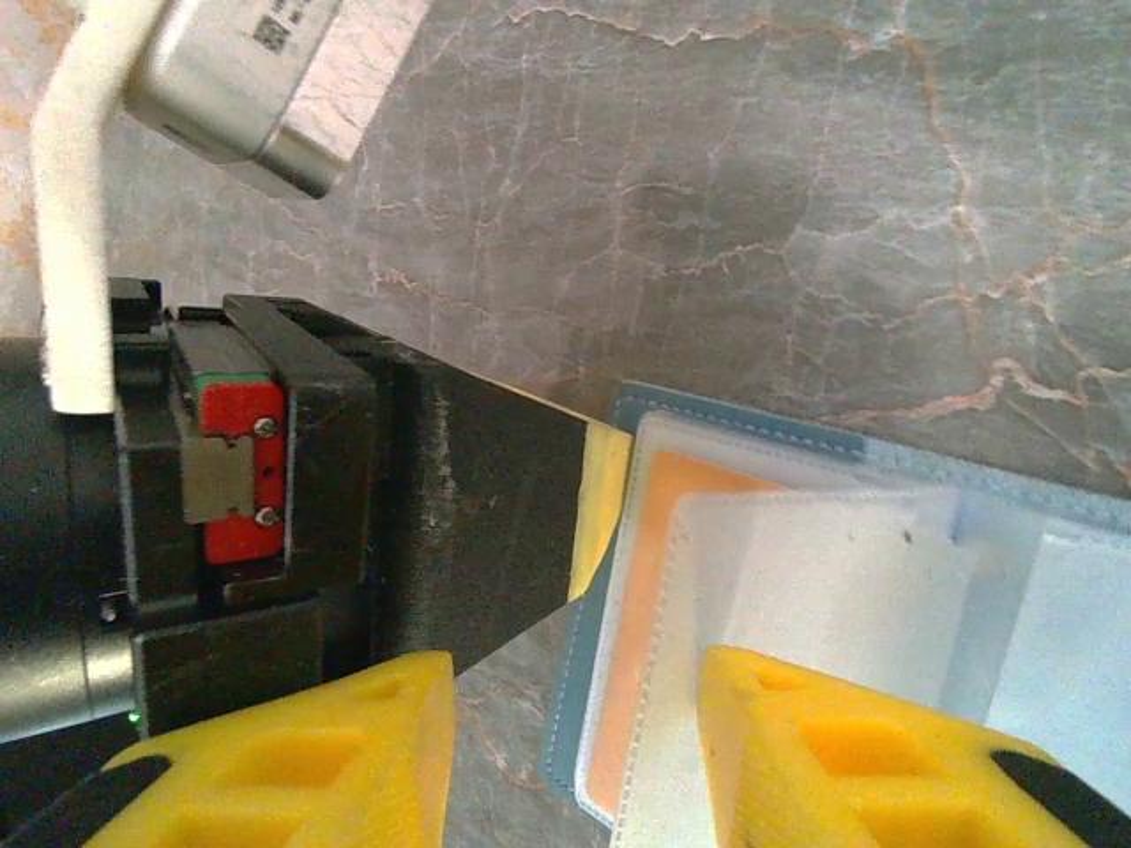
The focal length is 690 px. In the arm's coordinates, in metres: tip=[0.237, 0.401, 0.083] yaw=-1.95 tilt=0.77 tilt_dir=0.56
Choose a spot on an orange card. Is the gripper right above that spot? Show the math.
Orange card: at (638, 610)
Spot straight below the gripper: (751, 588)
Offset right in the image ≈ -0.031 m
Offset up in the image ≈ -0.012 m
Image right, in the arm's axes = (cos(yaw), sin(yaw)) = (cos(-1.95), sin(-1.95)) = (-0.370, -0.929)
Image up, in the arm's axes = (-sin(yaw), cos(yaw)) = (0.929, -0.370)
Move = offset right · image right + offset up · image up = -0.031 · (-0.370, -0.929) + (-0.012) · (0.929, -0.370) = (0.000, 0.033) m
Goal = tip + move = (0.237, 0.401) + (0.000, 0.033) = (0.237, 0.434) m
Distance to move = √(0.000² + 0.033²) = 0.033 m
Lined up (within 0.02 m)? 0.033 ≥ 0.02, so no
